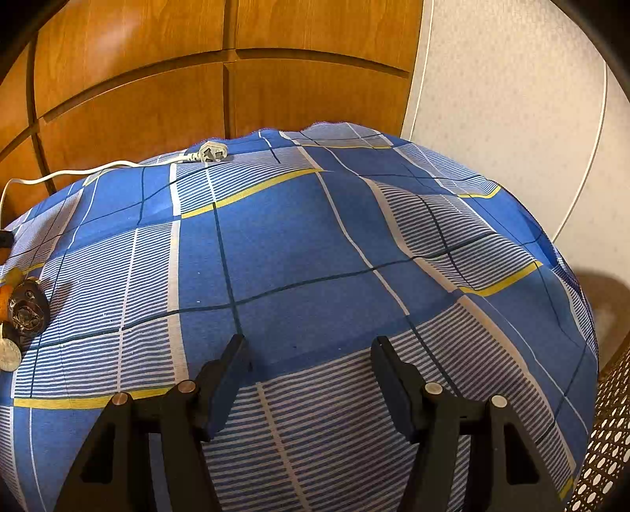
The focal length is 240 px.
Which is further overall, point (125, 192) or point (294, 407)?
point (125, 192)

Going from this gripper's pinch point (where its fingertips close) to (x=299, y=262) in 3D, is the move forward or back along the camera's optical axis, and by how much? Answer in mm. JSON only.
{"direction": "forward", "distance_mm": 35}

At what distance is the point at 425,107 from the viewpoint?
1.317 feet

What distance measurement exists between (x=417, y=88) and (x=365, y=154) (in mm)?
297

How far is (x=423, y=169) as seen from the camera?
32.5 cm

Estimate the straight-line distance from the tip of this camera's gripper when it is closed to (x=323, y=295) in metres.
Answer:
0.030

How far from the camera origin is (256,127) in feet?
1.217

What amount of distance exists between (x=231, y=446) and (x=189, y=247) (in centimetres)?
13.9

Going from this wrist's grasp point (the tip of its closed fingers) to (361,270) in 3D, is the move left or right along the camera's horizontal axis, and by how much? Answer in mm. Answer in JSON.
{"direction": "right", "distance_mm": 34}

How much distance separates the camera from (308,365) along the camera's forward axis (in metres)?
0.115

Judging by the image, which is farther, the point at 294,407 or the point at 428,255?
the point at 428,255

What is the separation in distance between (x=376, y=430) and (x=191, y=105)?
46.1 cm

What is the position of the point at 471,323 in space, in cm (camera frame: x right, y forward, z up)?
(10.0, 12.4, -3.0)

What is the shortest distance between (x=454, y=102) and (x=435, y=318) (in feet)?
1.546

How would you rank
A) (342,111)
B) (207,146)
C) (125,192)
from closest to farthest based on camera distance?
(125,192), (207,146), (342,111)

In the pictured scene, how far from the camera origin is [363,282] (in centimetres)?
15.6

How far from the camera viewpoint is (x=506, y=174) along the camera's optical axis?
0.974 feet

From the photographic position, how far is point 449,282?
6.01 inches

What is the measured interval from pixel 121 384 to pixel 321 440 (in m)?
0.108

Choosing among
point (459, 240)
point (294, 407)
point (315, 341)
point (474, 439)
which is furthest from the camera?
point (459, 240)

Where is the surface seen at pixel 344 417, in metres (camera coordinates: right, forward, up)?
(0.016, 0.096, -0.065)

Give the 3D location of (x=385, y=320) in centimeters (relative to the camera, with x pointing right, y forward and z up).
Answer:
(4.5, 13.7, -2.7)

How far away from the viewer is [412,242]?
0.189 meters

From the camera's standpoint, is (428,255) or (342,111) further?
(342,111)

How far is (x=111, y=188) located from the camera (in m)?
0.216

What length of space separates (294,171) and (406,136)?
446 millimetres

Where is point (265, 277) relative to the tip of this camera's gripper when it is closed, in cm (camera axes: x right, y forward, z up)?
(-2.9, 2.4, 3.5)
